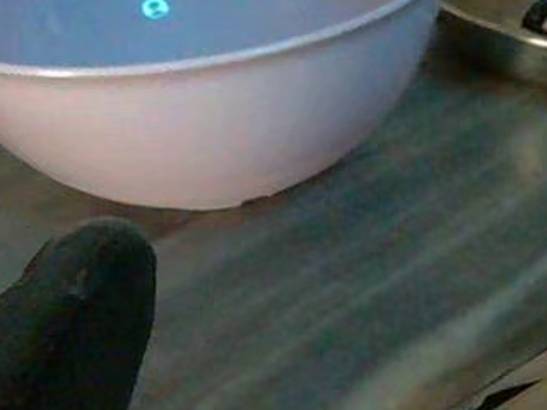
the surface at <317, 291> / the surface at <252, 402> distance ... 3.6 cm
depth at the surface at <373, 282> ... 17.5 cm
Distance (the surface at <452, 185>, the surface at <16, 229>) ... 12.9 cm
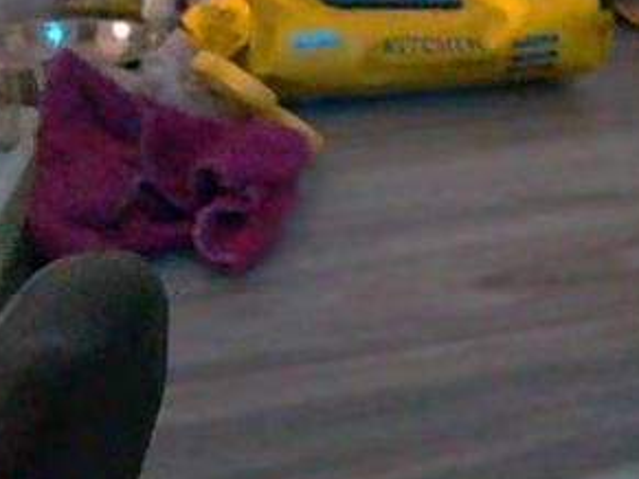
the surface at <170, 229> / the surface at <229, 299> distance ... 4.7 cm
depth at the surface at <170, 229> ... 35.7 cm
Distance (the surface at <253, 337>, the surface at <547, 352>) ... 9.9 cm
